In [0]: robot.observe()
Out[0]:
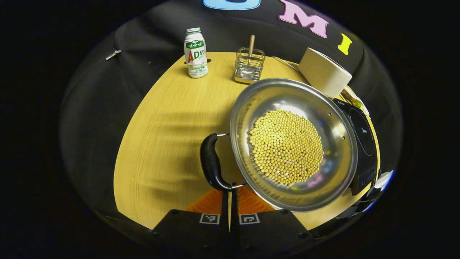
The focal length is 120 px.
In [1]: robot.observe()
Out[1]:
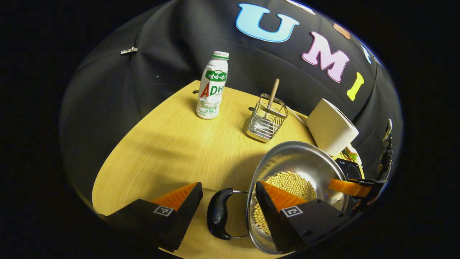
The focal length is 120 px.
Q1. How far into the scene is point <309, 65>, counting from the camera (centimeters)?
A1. 44.6 cm.

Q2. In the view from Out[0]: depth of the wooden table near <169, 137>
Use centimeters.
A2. 20.9 cm.

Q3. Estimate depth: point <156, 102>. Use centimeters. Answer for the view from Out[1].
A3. 55.3 cm.

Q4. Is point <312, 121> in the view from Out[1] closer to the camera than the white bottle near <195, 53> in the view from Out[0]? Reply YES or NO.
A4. NO.

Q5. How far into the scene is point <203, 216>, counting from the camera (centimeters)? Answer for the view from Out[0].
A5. 6.2 cm.

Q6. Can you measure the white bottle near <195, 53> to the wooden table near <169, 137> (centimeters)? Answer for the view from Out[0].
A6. 24.9 cm.

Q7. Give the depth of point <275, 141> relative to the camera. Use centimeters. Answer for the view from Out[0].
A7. 21.8 cm.

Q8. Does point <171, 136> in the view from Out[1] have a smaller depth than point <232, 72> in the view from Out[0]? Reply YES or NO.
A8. YES.

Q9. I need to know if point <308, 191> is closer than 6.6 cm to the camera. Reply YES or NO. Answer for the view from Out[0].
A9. NO.

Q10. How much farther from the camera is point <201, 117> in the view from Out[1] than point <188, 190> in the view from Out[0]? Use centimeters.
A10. 13.7 cm.

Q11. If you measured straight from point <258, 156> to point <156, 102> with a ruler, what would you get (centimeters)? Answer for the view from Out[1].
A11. 63.7 cm.

